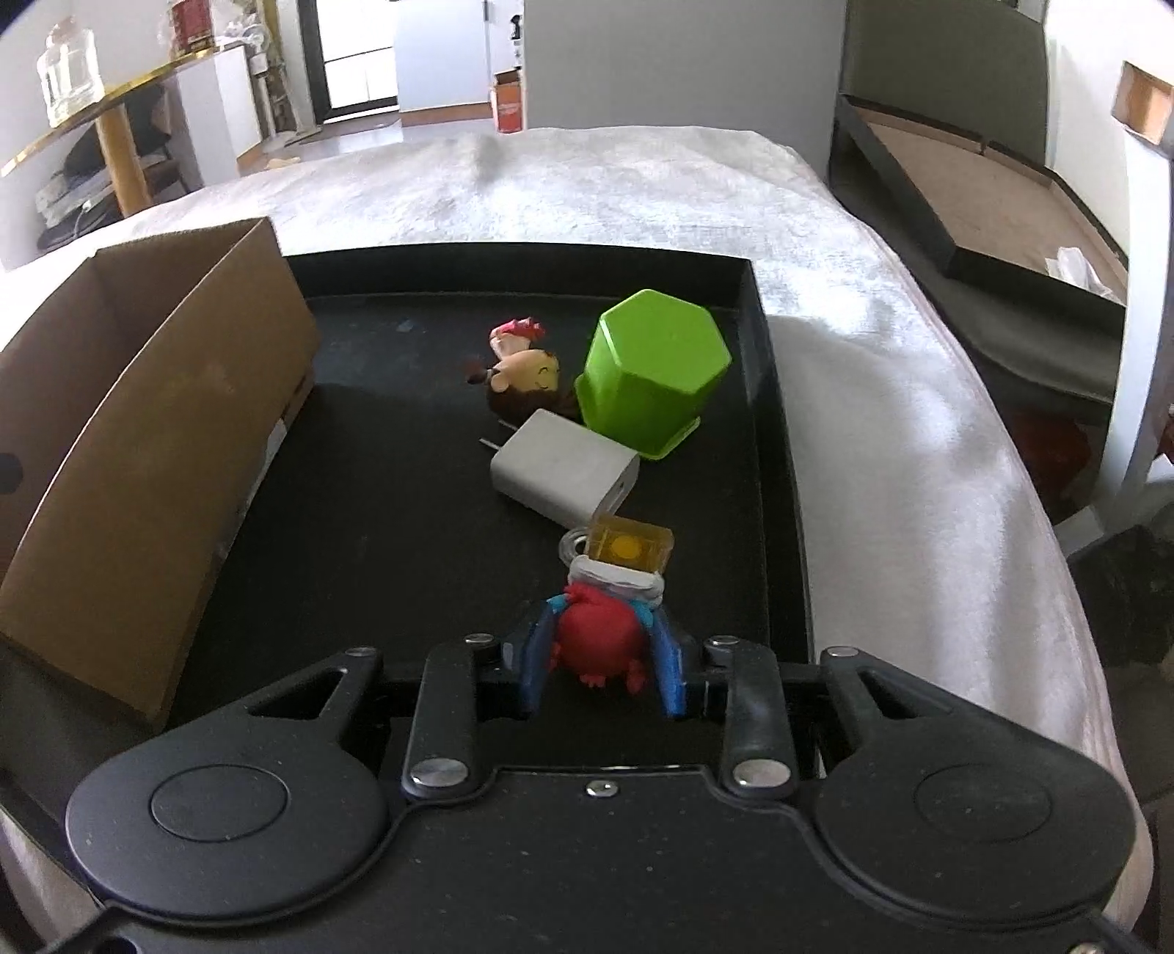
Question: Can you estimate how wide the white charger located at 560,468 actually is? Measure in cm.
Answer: 4.6

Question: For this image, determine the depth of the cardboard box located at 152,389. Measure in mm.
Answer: 126

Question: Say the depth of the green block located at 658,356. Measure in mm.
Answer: 180

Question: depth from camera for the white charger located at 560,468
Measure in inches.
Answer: 7.4

